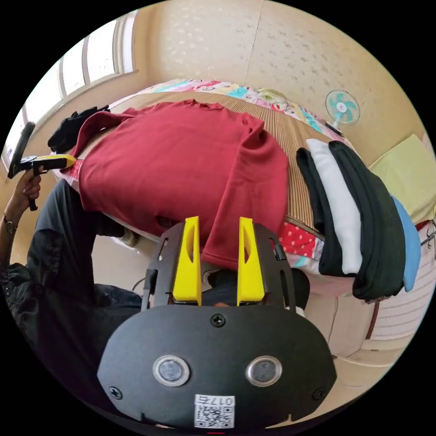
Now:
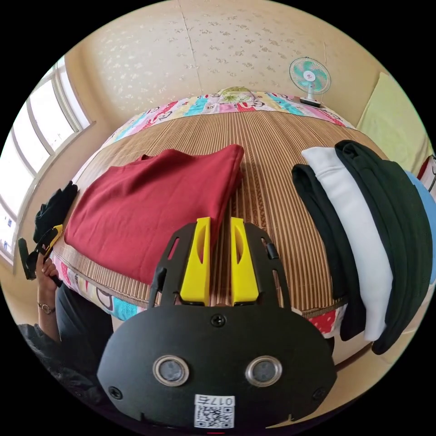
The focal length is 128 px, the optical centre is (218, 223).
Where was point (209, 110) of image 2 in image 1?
[247, 99]
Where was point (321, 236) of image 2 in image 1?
[307, 188]
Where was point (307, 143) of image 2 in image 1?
hidden
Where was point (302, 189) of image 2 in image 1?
[300, 162]
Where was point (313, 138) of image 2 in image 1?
hidden
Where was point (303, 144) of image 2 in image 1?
hidden
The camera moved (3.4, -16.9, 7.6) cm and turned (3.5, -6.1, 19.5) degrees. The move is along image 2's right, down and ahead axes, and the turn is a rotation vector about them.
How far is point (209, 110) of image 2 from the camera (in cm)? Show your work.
In image 1: (247, 99)
Lens distortion: too large to triangulate
Depth by eye ≈ 58.9 cm
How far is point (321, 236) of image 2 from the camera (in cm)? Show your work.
In image 1: (307, 188)
Lens distortion: too large to triangulate
Depth by eye ≈ 17.8 cm
